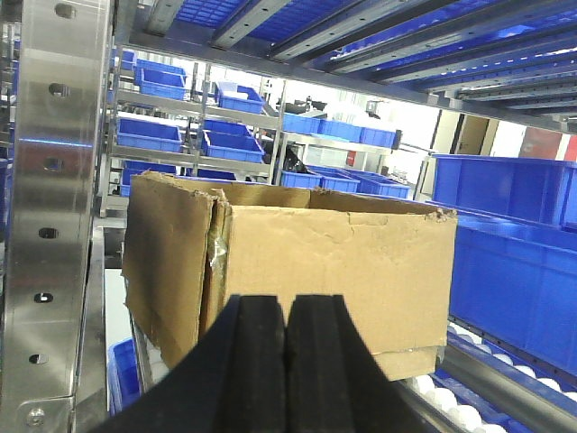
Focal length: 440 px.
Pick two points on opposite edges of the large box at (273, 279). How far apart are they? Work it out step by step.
Real size ≈ 42.5 cm
Edges: (123, 266), (449, 295)
Size in the image = √((449 − 123)² + (295 − 266)²) = 327 px
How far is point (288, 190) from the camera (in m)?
0.750
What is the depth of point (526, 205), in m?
0.995
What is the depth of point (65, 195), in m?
0.311
